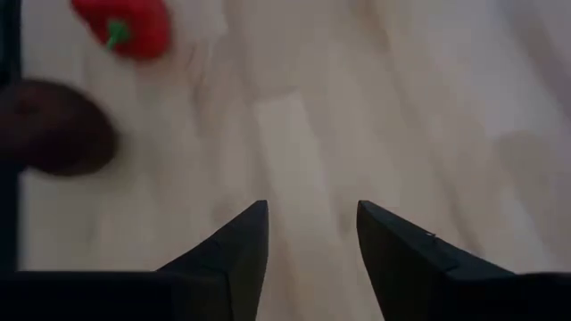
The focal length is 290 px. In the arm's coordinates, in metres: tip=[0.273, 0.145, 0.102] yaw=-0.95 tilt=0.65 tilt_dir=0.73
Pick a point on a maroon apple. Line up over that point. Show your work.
Maroon apple: pixel (53, 126)
Going straight down, the gripper lands at: (313, 229)
Error right in the picture ≈ -0.159 m
Error up in the picture ≈ 0.057 m
Picture right, in the arm's axes = (cos(yaw), sin(yaw)) = (cos(-0.95), sin(-0.95)) = (0.582, -0.813)
Picture up, in the arm's axes = (-sin(yaw), cos(yaw)) = (0.813, 0.582)
Move = error right × picture right + error up × picture up = -0.159 × (0.582, -0.813) + 0.057 × (0.813, 0.582) = (-0.046, 0.162) m
Goal = tip + move = (0.273, 0.145) + (-0.046, 0.162) = (0.227, 0.307) m
Length of the move = √((-0.046)² + 0.162²) = 0.168 m
Lined up before the move (within 0.02 m)? 0.168 ≥ 0.02, so no
